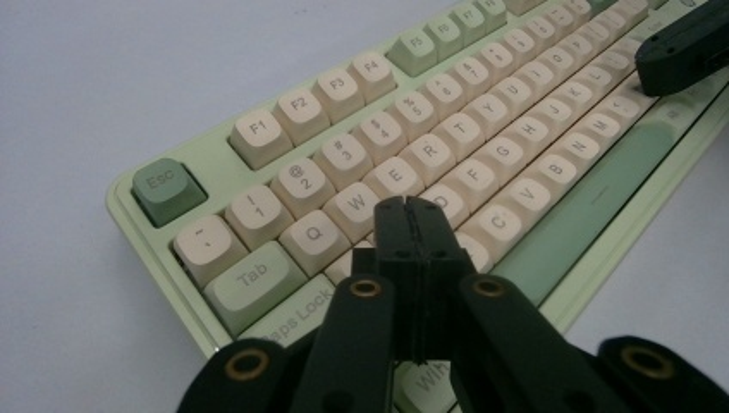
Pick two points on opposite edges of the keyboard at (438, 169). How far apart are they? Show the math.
True span: about 24.7 cm
Endpoints: (106, 194), (701, 151)
Span in the image = sqrt((701 - 106)^2 + (194 - 151)^2) = 597 px
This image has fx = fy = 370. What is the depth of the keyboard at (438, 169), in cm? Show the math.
Distance from the camera = focal length * true span / span in the image = 370 * 24.7 / 597 = 15.3 cm
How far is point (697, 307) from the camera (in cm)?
15.0
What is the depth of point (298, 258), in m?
0.121
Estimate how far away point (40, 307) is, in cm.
13.6
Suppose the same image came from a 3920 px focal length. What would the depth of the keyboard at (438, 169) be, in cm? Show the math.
Distance from the camera = focal length * true span / span in the image = 3920 * 24.7 / 597 = 162.2 cm
